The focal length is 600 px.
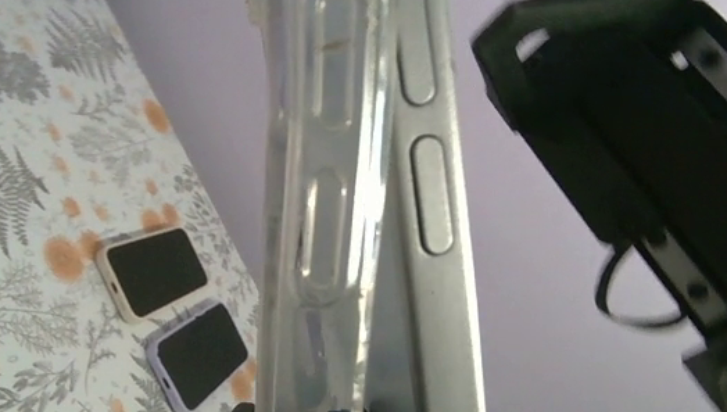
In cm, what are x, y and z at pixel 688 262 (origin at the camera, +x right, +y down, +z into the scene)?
(10.3, 1.8, 20.5)

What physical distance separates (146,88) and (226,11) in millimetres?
145

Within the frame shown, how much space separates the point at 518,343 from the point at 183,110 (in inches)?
21.30

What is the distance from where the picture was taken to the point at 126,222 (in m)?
0.576

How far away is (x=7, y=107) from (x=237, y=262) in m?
0.344

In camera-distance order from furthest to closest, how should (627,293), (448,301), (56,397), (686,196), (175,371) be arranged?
(627,293), (175,371), (56,397), (686,196), (448,301)

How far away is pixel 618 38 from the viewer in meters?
0.198

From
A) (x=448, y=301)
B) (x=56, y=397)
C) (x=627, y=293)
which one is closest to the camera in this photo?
(x=448, y=301)

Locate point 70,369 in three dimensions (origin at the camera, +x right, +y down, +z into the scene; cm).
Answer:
(-22.5, 12.5, 43.3)

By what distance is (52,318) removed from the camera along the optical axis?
43.7 centimetres

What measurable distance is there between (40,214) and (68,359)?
12.5cm

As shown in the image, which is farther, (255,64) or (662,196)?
(255,64)

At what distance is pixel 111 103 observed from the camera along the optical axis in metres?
0.644

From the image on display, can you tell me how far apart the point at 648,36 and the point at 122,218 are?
0.497 metres

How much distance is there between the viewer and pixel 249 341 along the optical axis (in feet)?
2.270

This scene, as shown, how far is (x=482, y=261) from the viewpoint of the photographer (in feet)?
2.586

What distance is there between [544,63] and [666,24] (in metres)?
0.047

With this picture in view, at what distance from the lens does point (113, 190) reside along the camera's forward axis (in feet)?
1.889

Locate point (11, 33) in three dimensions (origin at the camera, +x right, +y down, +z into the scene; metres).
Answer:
(-0.334, -0.164, 0.534)

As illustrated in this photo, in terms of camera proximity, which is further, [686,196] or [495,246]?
[495,246]

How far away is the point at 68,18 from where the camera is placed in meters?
0.634

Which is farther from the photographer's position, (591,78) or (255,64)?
(255,64)

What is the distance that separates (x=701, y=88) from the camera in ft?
0.680
